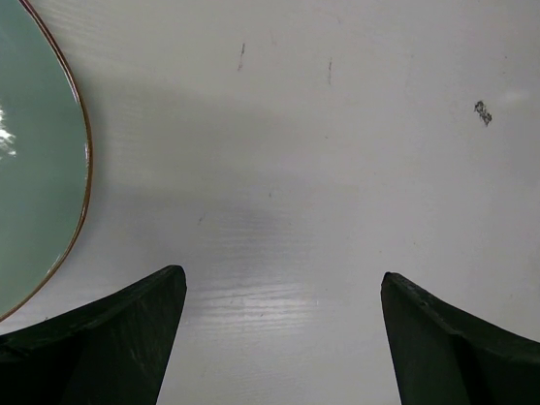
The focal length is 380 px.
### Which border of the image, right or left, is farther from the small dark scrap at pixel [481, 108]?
left

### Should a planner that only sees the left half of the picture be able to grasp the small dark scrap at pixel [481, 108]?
no

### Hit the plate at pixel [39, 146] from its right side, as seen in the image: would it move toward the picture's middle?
no

